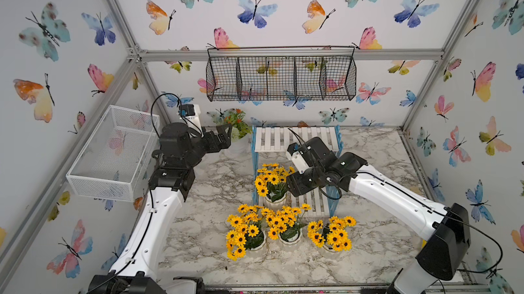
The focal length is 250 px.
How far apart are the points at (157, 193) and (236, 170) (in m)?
0.571
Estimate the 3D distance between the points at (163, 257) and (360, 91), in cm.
103.7
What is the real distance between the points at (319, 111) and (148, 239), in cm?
95.3
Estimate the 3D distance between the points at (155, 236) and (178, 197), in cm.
9.1
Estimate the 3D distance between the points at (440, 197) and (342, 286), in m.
0.568
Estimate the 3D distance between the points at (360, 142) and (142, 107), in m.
0.991
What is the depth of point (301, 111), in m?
1.199
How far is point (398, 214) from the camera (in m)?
0.492
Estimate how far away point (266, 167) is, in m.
0.894
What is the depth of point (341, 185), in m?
0.564
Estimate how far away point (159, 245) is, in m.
0.459
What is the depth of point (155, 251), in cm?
44.4
